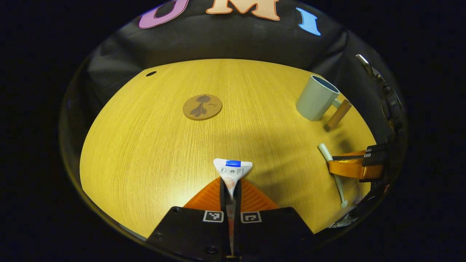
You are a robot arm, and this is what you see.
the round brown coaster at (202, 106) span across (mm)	80
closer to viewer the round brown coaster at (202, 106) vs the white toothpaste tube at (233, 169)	white toothpaste tube
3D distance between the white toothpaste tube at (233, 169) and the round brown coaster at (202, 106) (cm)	15
